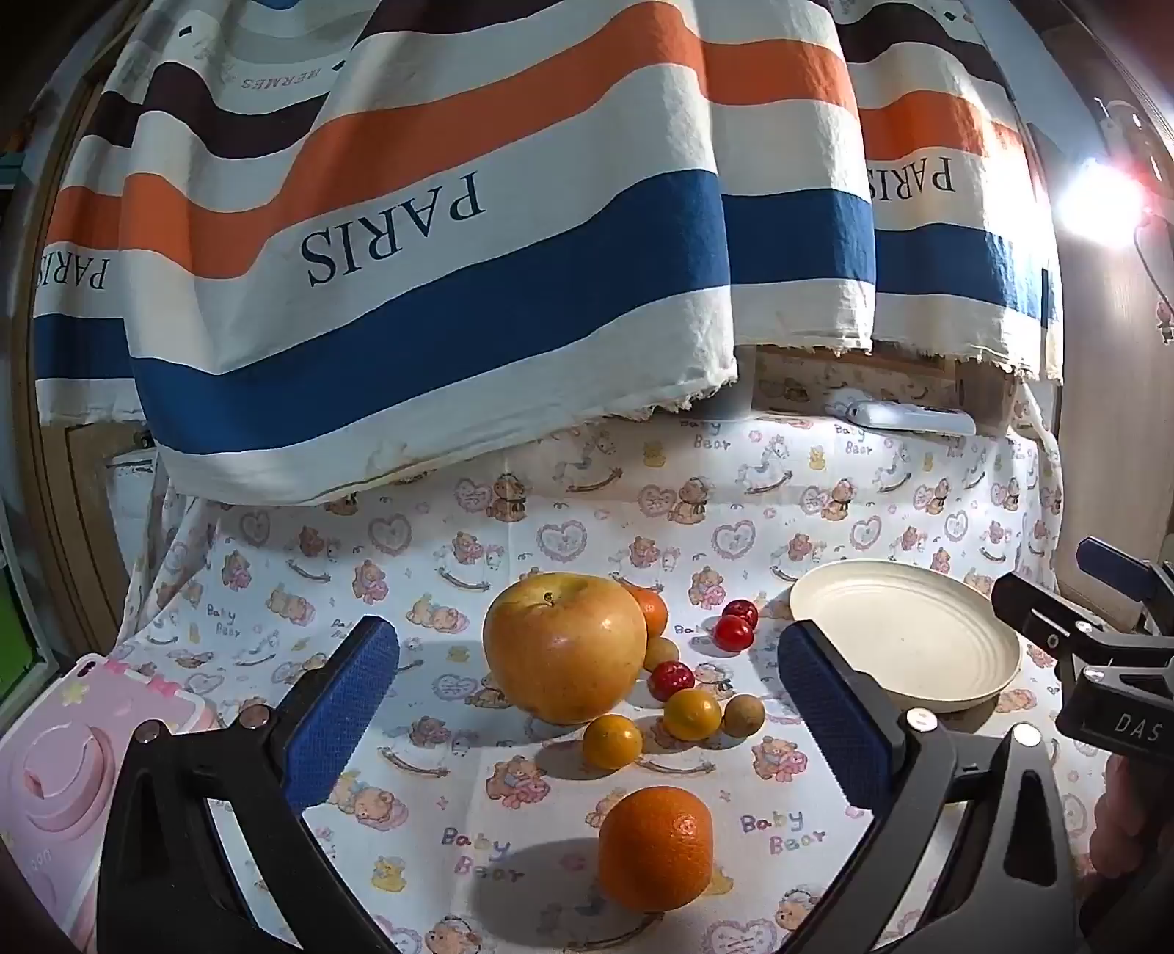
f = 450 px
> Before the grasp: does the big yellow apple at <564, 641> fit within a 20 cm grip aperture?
yes
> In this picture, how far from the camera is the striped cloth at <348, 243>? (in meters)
0.219 m
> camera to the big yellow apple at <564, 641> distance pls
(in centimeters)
19.2 cm
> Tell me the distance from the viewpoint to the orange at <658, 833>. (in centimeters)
11.1 cm
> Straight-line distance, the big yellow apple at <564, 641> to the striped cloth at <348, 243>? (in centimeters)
25.8 cm
